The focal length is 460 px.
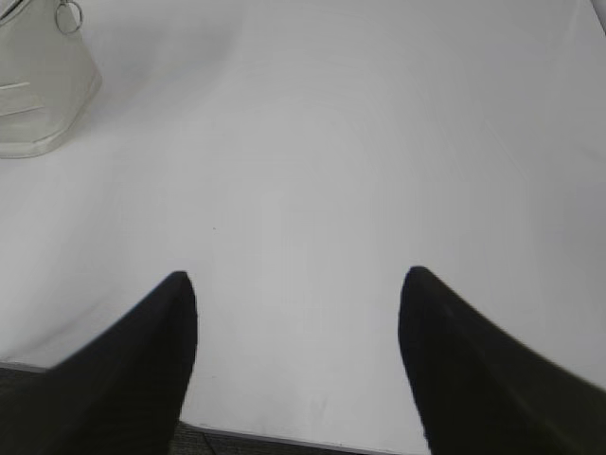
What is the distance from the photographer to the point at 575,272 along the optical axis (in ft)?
1.17

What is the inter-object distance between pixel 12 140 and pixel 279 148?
238mm

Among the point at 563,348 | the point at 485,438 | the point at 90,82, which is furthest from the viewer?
the point at 90,82

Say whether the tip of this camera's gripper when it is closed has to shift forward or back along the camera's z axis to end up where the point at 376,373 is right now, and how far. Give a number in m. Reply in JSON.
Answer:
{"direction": "forward", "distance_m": 0.194}

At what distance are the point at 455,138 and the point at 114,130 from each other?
33.1 cm

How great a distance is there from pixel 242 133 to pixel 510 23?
347 millimetres

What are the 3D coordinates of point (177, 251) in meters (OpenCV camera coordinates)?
(-0.104, 0.034, 0.378)

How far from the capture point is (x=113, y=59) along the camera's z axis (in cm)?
52.7

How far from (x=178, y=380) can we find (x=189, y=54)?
48.9cm

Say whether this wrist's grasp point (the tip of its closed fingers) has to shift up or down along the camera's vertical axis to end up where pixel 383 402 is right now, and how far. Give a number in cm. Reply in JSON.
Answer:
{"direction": "down", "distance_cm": 10.0}

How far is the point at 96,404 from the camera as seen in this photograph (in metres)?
0.07

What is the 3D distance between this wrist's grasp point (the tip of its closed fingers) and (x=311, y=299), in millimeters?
233

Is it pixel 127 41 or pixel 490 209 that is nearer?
pixel 490 209

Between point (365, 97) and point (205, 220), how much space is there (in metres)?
0.21

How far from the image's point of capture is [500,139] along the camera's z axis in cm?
43.8

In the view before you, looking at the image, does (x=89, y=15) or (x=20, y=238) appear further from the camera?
(x=89, y=15)

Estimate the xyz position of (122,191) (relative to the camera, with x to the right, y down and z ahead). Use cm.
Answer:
(-16.3, -1.6, 41.7)

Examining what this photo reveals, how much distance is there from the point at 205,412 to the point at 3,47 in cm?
29.8

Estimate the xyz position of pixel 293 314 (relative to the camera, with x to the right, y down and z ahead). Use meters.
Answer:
(-0.009, 0.077, 0.344)

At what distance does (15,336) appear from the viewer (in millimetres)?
343

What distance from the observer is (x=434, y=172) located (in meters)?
0.42

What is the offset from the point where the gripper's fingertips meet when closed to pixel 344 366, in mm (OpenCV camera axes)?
(28, 81, 198)

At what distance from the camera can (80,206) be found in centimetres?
40.9

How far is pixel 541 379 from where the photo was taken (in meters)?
0.07

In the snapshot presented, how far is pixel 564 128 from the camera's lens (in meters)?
0.45

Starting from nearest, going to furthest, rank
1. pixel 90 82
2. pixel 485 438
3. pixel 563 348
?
1. pixel 485 438
2. pixel 563 348
3. pixel 90 82
